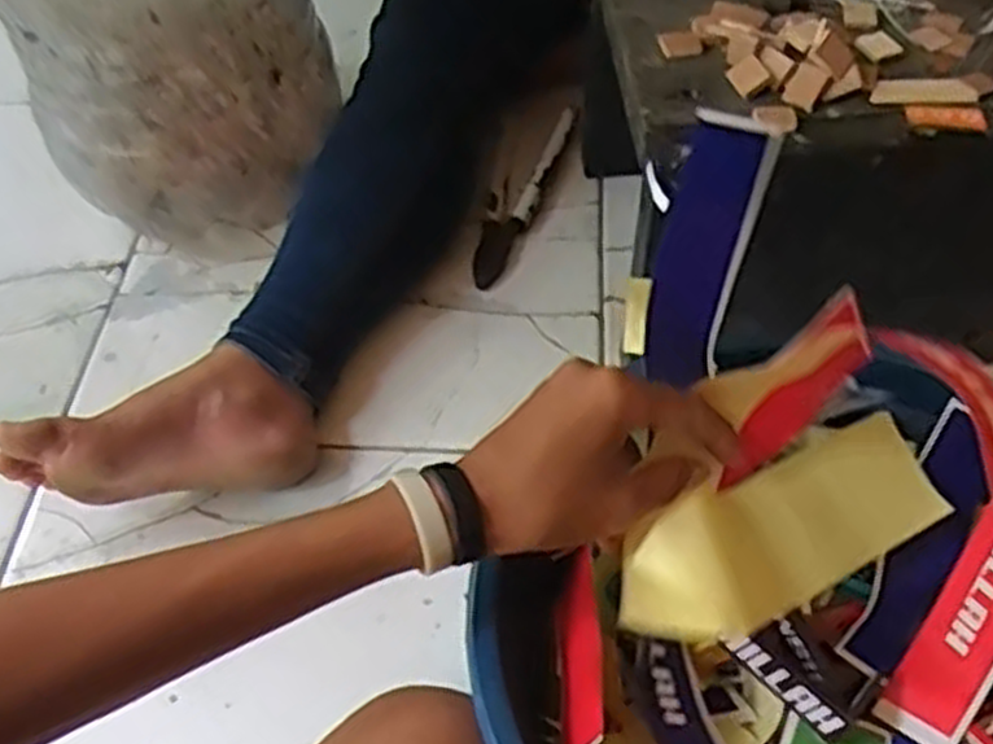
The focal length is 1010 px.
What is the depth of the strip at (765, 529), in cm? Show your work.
Endpoints: (619, 615), (917, 461)
True size ≈ 16.4 cm
Size in the image = √((917 - 619)² + (615 - 461)²) = 335 px
Depth = focal length × true size / size in the image = 1010 × 16.4 / 335 = 49.4 cm
